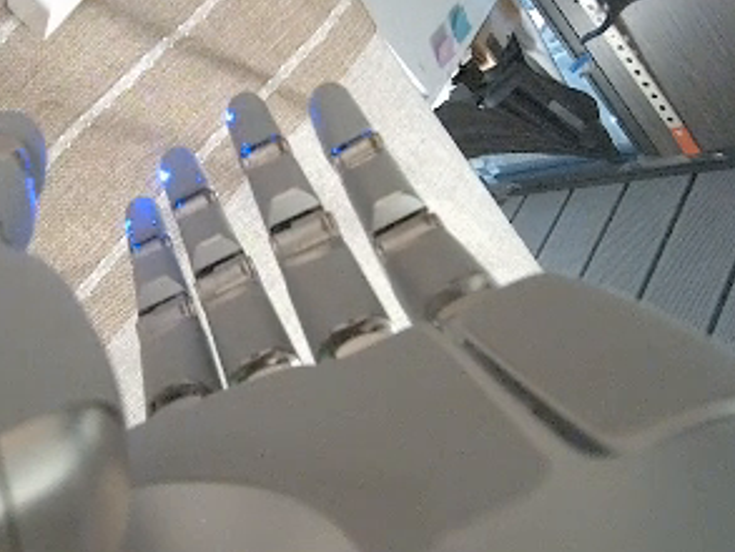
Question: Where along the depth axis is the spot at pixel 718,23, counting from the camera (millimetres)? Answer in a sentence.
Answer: The spot at pixel 718,23 lies at roughly 1566 millimetres from the camera.

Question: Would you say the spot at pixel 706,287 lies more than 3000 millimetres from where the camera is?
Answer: no

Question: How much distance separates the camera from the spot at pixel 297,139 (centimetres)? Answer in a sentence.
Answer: The estimated depth of the spot at pixel 297,139 from the camera is 64.3 centimetres.

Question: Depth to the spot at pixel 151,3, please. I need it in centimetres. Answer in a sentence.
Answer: In this image, the depth of the spot at pixel 151,3 is roughly 53.2 centimetres.

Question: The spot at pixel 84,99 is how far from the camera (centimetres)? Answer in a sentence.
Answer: Along the camera's viewing axis, the spot at pixel 84,99 is 49.6 centimetres out.

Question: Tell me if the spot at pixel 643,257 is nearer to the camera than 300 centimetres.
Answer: yes

